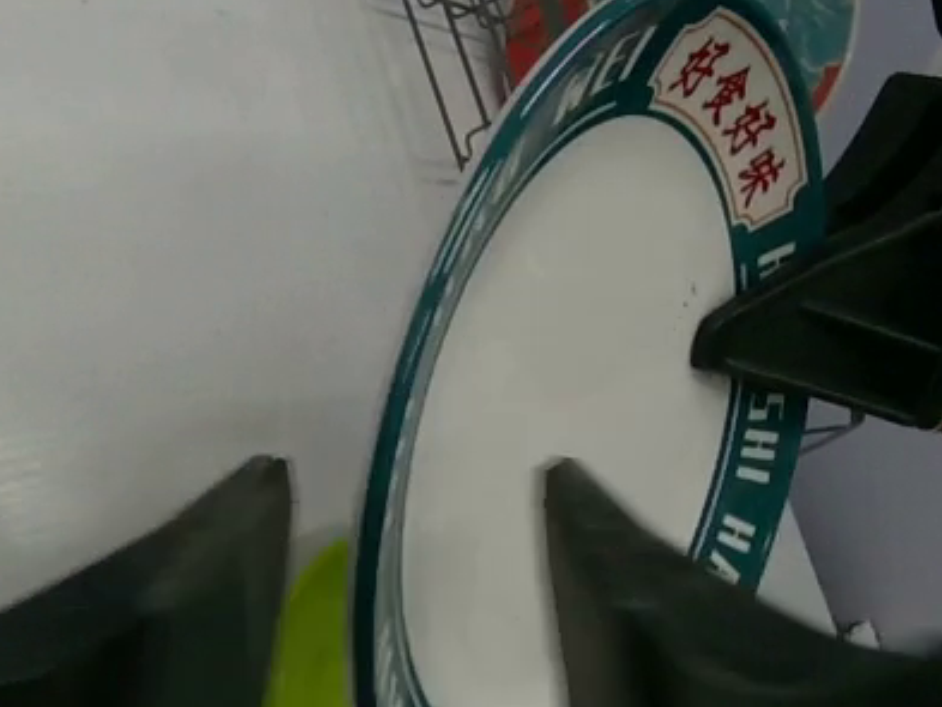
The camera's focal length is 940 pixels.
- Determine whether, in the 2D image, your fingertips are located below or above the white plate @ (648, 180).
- Below
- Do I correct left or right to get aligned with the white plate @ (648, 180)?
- Right
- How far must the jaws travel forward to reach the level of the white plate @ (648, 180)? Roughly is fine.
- 89mm
